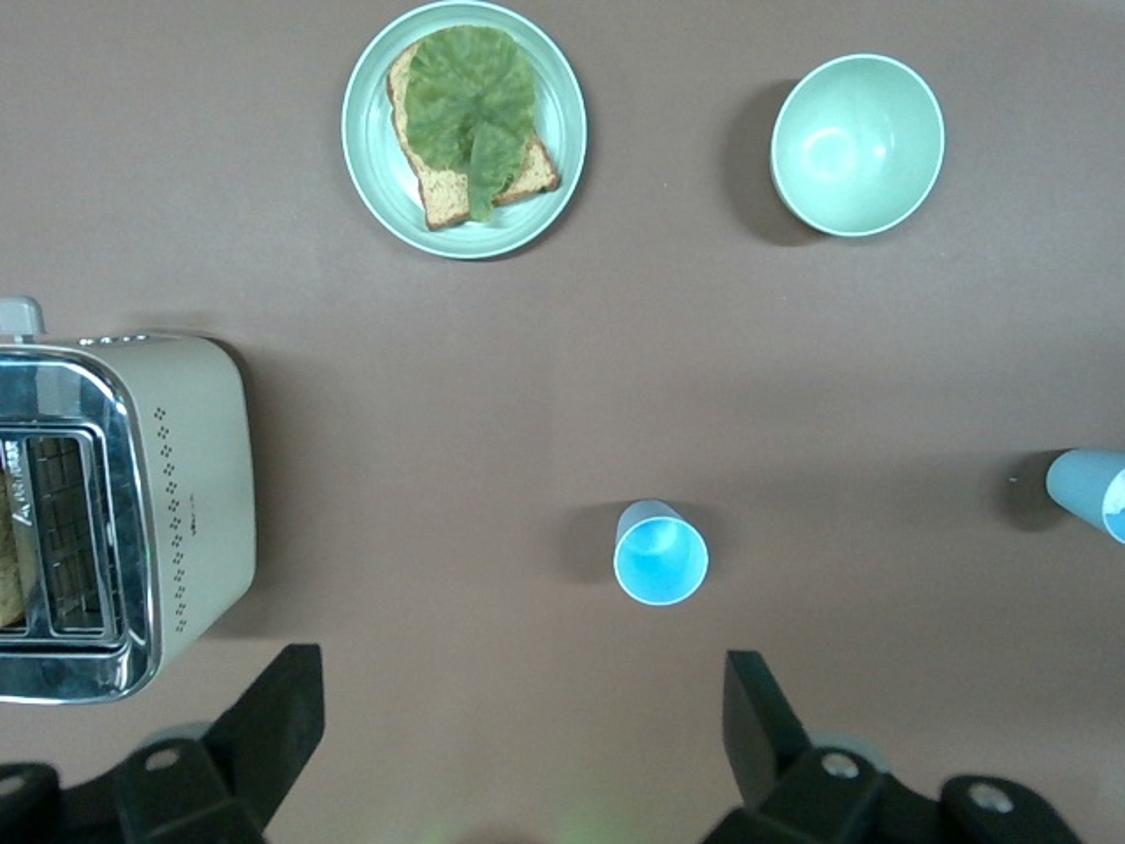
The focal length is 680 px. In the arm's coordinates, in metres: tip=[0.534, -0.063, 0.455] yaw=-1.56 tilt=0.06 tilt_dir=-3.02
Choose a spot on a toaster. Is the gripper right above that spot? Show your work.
Toaster: at (127, 491)
Spot straight below the gripper: (553, 422)
Offset right in the picture ≈ -0.281 m
Offset up in the picture ≈ -0.017 m
Picture right, in the arm's axes = (cos(yaw), sin(yaw)) = (cos(-1.56), sin(-1.56)) = (0.011, -1.000)
Picture up, in the arm's axes = (-sin(yaw), cos(yaw)) = (1.000, 0.011)
Move = offset right × picture right + offset up × picture up = -0.281 × (0.011, -1.000) + (-0.017) × (1.000, 0.011) = (-0.020, 0.281) m
Target = tip + move = (0.534, -0.063) + (-0.020, 0.281) = (0.514, 0.218) m
Distance to move = √((-0.020)² + 0.281²) = 0.282 m
Lined up (within 0.02 m)? 0.282 ≥ 0.02, so no
